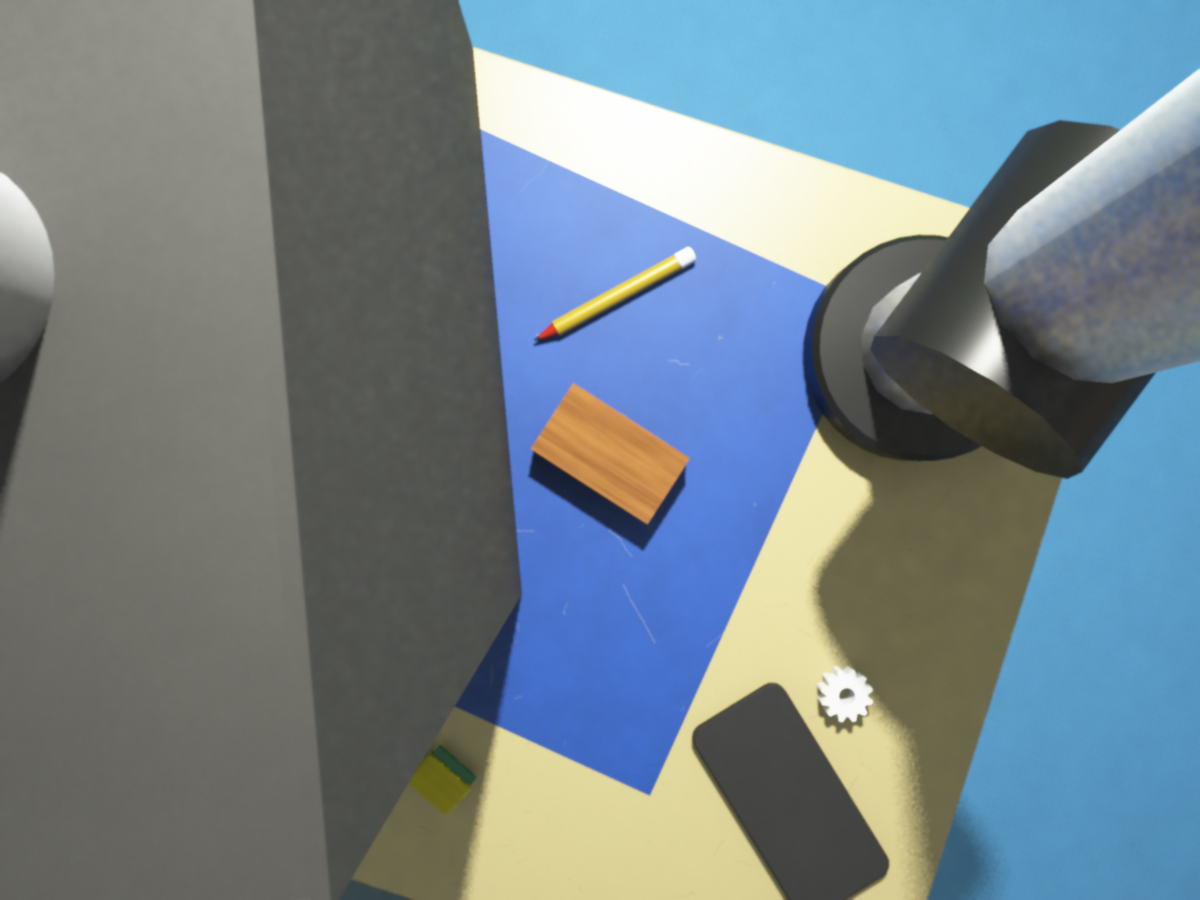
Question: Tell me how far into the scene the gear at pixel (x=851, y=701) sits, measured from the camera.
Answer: 63.6cm.

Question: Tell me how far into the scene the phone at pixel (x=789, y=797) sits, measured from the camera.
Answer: 63.8cm.

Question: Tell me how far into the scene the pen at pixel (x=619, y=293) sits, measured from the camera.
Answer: 64.0cm.

